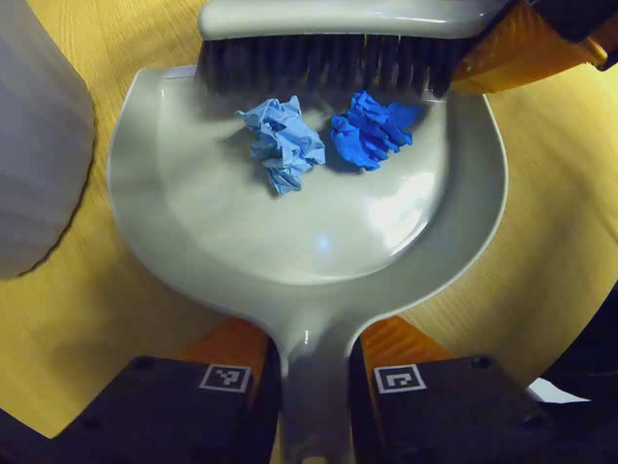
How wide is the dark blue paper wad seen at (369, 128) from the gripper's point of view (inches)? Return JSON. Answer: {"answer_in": 1.5}
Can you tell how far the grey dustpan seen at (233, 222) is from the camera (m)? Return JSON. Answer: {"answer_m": 0.147}
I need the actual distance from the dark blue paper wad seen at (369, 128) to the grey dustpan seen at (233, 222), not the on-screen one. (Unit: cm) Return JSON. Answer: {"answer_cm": 8.1}
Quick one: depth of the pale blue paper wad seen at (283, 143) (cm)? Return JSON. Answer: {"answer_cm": 13.3}
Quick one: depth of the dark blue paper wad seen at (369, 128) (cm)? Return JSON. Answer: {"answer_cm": 13.9}
